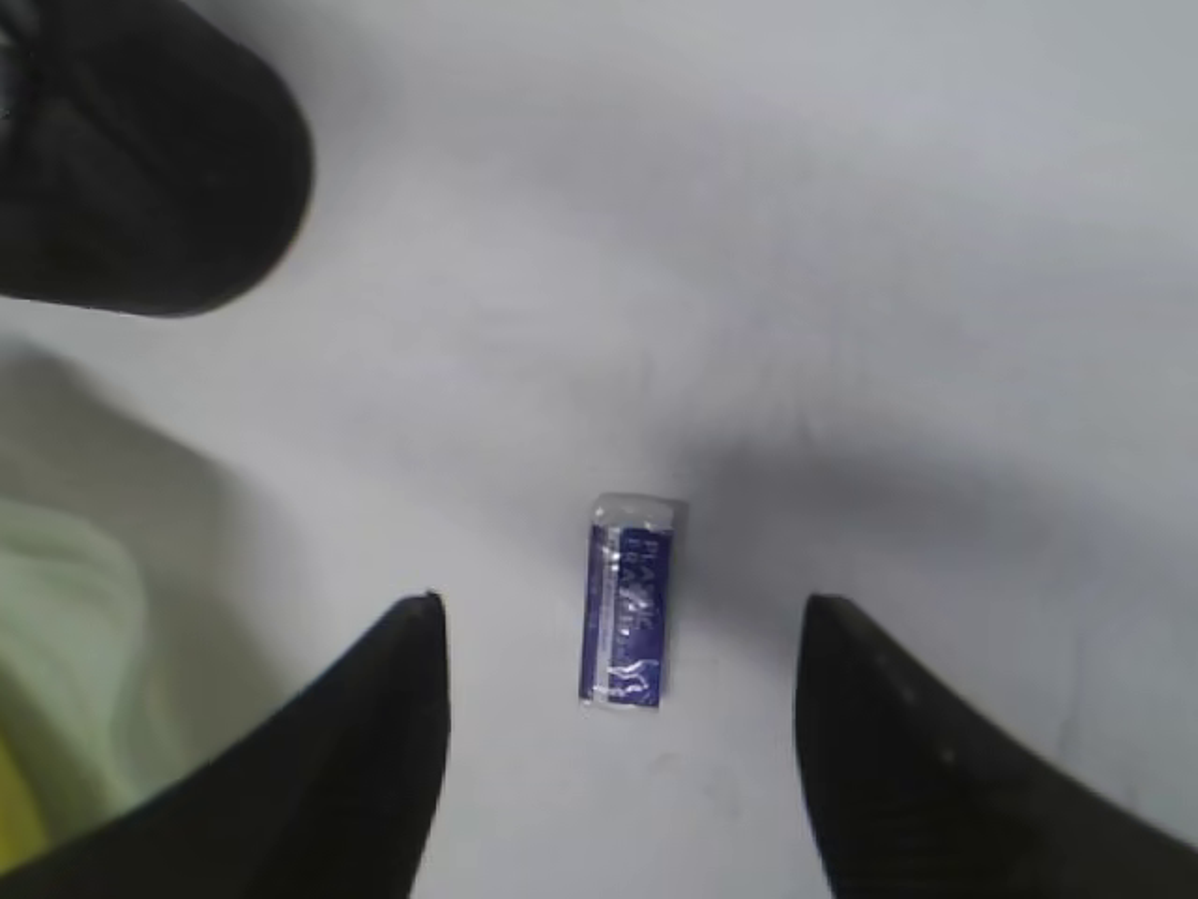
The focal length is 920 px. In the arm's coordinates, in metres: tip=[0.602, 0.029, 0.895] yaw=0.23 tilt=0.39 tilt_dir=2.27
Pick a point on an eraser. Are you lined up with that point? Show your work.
Eraser: pixel (631, 602)
Where the gripper would land: (698, 540)
Offset right in the picture ≈ -0.016 m
Offset up in the picture ≈ -0.015 m
Picture right, in the arm's axes = (cos(yaw), sin(yaw)) = (cos(0.23), sin(0.23)) = (0.974, 0.228)
Picture up, in the arm's axes = (-sin(yaw), cos(yaw)) = (-0.228, 0.974)
Move = offset right * picture right + offset up * picture up = -0.016 * (0.974, 0.228) + (-0.015) * (-0.228, 0.974) = (-0.012, -0.018) m
Goal = tip + move = (0.602, 0.029) + (-0.012, -0.018) = (0.590, 0.011) m
Distance to move = sqrt((-0.012)^2 + (-0.018)^2) = 0.022 m
Lined up (within 0.02 m)? 0.022 >= 0.02, so no
